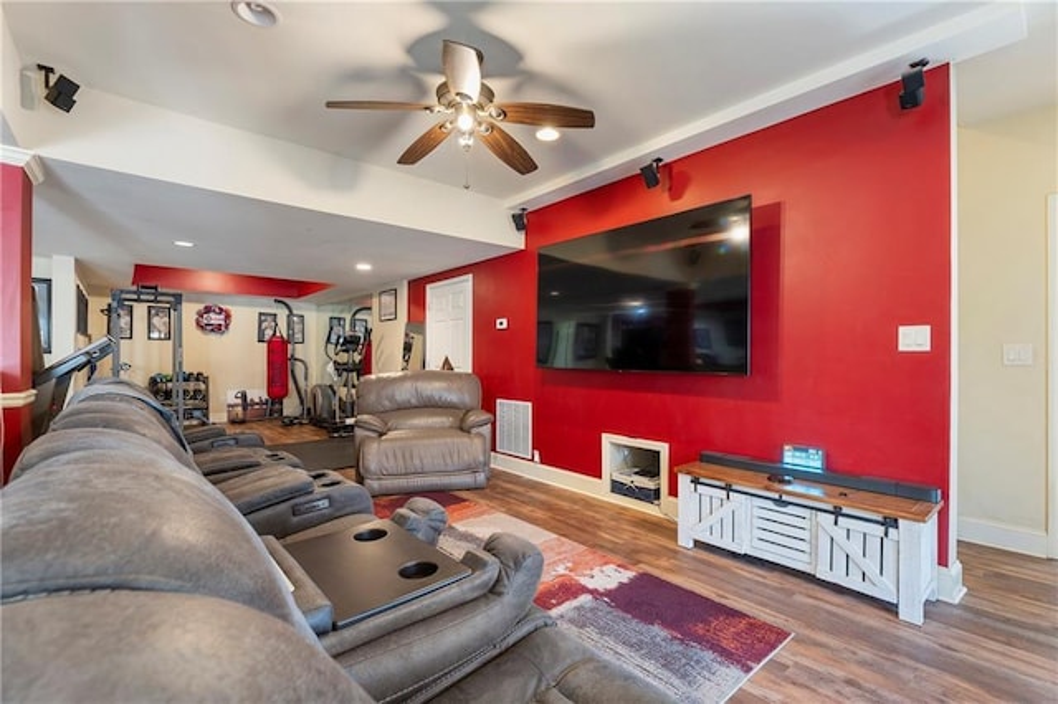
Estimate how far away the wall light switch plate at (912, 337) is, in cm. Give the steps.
Edge pixels: (897, 338), (931, 338)
Physical span ≈ 17.6 cm
Span in pixels = 931 − 897 = 34 px
Focal length ≈ 470 px
Depth = focal length × physical span ÷ span in pixels = 470 × 17.6 ÷ 34 = 243.3 cm
